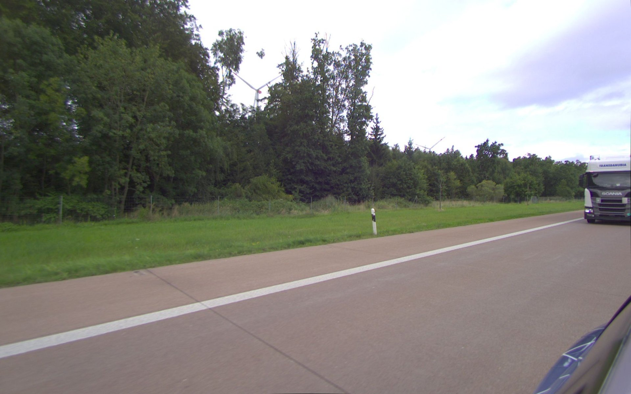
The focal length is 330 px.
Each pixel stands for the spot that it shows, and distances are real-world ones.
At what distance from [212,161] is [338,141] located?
85.0 ft

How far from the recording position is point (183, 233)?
16520mm

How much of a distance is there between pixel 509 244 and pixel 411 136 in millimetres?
61901

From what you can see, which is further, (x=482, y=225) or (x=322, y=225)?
(x=322, y=225)

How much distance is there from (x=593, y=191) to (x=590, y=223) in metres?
1.79

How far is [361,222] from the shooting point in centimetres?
2463

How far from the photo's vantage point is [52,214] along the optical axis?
21452mm

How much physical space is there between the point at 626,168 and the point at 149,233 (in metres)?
25.0

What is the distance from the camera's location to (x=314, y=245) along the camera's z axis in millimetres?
9509

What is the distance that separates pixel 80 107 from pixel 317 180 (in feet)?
108

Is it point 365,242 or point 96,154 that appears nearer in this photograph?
point 365,242

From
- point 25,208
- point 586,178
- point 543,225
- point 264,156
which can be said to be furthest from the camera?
point 264,156

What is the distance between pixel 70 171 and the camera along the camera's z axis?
68.0 ft

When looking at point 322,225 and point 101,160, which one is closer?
point 322,225

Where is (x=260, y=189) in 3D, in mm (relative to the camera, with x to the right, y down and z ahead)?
(-6211, -383, 39901)

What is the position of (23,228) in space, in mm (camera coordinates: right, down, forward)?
(-15928, 1883, 18080)

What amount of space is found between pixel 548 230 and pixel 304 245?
11212mm

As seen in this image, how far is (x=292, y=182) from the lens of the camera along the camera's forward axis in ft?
157

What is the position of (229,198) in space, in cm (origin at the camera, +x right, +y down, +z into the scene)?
(-967, 54, 3884)

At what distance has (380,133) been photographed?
63.0 metres

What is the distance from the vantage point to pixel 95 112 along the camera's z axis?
70.2 ft

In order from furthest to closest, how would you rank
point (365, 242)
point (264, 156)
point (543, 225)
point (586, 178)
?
point (264, 156)
point (586, 178)
point (543, 225)
point (365, 242)

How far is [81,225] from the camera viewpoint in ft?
65.0
